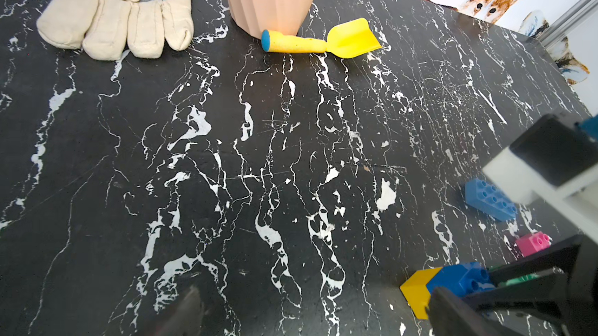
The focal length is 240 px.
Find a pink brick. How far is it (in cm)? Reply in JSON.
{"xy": [532, 243], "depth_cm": 30.9}
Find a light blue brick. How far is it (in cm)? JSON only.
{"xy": [491, 200], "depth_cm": 31.5}
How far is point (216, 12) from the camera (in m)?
0.345
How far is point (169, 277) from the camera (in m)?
0.194
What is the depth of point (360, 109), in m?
0.344
